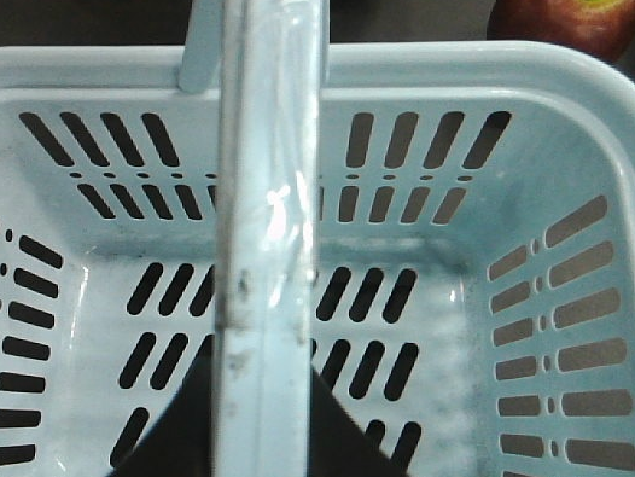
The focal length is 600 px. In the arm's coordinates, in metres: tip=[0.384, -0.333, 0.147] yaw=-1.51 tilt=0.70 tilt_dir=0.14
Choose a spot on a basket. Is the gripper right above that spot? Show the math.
Basket: at (48, 211)
Where the gripper would land: (250, 399)
Gap right in the image ≈ -0.108 m
Gap up in the image ≈ 0.104 m
Image right, in the arm's axes = (cos(yaw), sin(yaw)) = (cos(-1.51), sin(-1.51)) = (0.061, -0.998)
Image up, in the arm's axes = (-sin(yaw), cos(yaw)) = (0.998, 0.061)
Move = gap right × image right + gap up × image up = -0.108 × (0.061, -0.998) + 0.104 × (0.998, 0.061) = (0.097, 0.114) m
New position = tip + move = (0.384, -0.333) + (0.097, 0.114) = (0.481, -0.219) m
Length of the move = √(0.097² + 0.114²) = 0.150 m
Lined up (within 0.02 m)? 0.150 ≥ 0.02, so no
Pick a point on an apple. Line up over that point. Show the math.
Apple: at (590, 18)
Where the gripper would land: (250, 399)
Gap right in the image ≈ 0.170 m
Gap up in the image ≈ 0.203 m
Image right, in the arm's axes = (cos(yaw), sin(yaw)) = (cos(-1.51), sin(-1.51)) = (0.061, -0.998)
Image up, in the arm's axes = (-sin(yaw), cos(yaw)) = (0.998, 0.061)
Move = gap right × image right + gap up × image up = 0.170 × (0.061, -0.998) + 0.203 × (0.998, 0.061) = (0.213, -0.157) m
New position = tip + move = (0.384, -0.333) + (0.213, -0.157) = (0.597, -0.490) m
Length of the move = √(0.213² + (-0.157)²) = 0.265 m
Already lined up (within 0.02 m)? 0.265 ≥ 0.02, so no
